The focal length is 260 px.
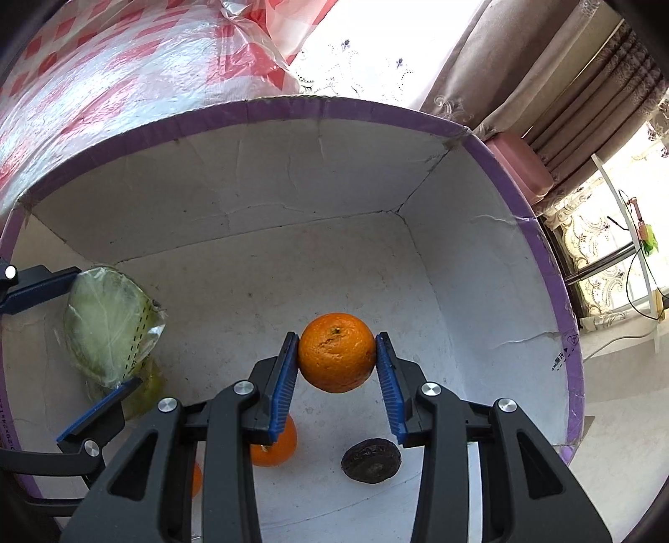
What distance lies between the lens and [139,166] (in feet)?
0.317

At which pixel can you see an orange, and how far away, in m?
[337,353], 0.102 m

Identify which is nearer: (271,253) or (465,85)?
(271,253)

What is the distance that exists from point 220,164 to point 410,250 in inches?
6.82

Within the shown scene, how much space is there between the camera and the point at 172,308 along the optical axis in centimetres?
16.3

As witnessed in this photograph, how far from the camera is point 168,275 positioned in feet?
0.556

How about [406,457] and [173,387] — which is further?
[406,457]

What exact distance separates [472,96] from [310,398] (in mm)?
940

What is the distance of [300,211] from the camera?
0.651ft

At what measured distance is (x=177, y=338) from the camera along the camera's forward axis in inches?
6.18

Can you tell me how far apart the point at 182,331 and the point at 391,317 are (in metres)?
0.162

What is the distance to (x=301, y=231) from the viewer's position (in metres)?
0.210

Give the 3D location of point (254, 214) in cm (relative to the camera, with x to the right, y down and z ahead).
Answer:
(-6.1, -4.7, 18.1)

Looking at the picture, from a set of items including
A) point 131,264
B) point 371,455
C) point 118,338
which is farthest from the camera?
point 131,264

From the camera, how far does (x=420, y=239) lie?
225mm

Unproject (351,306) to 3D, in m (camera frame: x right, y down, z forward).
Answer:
(0.012, 0.023, 0.198)

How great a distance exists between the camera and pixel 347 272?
0.207 metres

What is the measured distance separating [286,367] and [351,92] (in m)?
1.039
